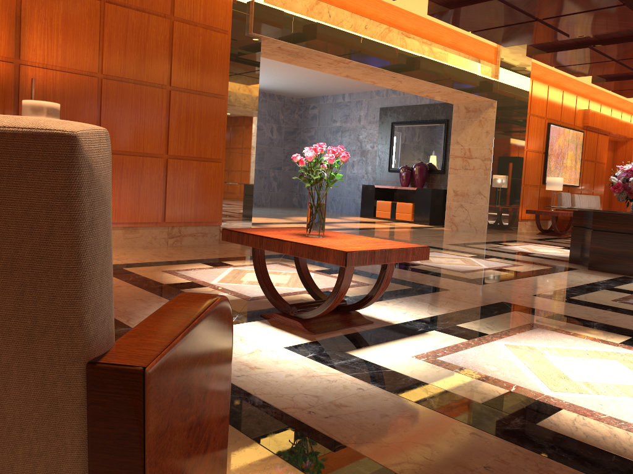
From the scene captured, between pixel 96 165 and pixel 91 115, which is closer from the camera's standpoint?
pixel 96 165

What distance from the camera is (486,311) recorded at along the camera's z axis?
4.05 metres

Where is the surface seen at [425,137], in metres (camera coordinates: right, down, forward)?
(2.74, -1.96, 13.76)

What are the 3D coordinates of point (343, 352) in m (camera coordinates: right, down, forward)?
(0.14, 0.72, 2.86)

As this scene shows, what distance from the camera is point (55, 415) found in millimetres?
917

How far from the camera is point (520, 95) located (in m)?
11.8

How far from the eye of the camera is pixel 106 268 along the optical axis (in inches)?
36.1

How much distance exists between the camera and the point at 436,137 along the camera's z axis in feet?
44.4

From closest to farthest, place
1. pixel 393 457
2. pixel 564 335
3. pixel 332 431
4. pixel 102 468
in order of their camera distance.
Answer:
pixel 102 468, pixel 393 457, pixel 332 431, pixel 564 335

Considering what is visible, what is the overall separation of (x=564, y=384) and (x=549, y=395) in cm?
20

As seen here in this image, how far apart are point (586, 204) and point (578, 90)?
115 inches

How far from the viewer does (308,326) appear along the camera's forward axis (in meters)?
3.24

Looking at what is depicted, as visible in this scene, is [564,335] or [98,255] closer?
[98,255]

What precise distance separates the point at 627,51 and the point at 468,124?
343 cm

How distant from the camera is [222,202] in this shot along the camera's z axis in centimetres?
703

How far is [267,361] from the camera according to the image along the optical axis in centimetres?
266

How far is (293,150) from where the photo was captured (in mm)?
17456

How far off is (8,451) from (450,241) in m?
8.86

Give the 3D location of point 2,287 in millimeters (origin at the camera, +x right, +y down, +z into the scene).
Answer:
(-506, 117, 882)

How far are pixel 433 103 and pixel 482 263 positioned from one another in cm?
772

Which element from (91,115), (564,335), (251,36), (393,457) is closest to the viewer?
(393,457)

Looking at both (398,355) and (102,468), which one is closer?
(102,468)

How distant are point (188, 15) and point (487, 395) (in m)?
5.62
